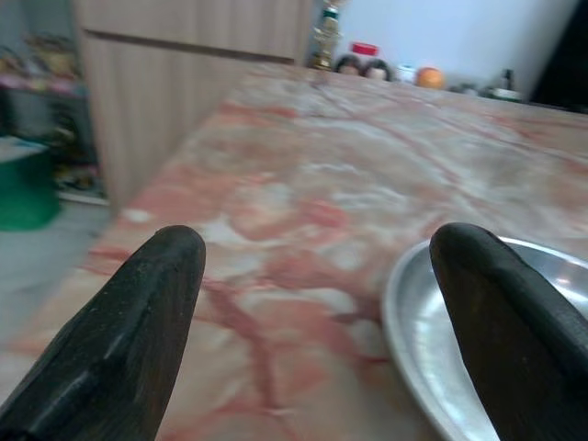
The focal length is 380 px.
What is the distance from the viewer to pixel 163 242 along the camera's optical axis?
0.290 ft

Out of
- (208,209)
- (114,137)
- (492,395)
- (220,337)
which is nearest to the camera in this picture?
(492,395)

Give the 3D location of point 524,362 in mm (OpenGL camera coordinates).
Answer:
(41, -25, -66)

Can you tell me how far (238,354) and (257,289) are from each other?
5.1 centimetres

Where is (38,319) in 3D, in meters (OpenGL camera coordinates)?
(-0.141, -0.053, -0.202)

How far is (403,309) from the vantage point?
223mm

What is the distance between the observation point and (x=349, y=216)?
339 millimetres

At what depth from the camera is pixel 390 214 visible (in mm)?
350

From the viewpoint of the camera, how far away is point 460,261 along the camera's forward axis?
8.9cm

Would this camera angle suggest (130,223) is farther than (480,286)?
Yes

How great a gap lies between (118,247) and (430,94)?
768 mm

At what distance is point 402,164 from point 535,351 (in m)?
0.413

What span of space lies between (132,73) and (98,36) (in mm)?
115

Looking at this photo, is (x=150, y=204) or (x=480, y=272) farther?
(x=150, y=204)

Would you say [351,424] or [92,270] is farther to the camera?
[92,270]

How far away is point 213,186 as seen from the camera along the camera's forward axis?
34.7 cm

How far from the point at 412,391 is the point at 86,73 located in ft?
3.808

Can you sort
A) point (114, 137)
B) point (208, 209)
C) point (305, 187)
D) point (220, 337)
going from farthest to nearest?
point (114, 137), point (305, 187), point (208, 209), point (220, 337)

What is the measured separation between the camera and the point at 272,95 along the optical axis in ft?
2.102

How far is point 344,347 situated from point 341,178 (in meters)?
0.220

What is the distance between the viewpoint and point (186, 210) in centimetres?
30.9

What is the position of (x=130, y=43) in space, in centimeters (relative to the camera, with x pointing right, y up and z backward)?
(-43.3, 46.5, -96.3)

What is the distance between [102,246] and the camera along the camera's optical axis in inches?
10.14
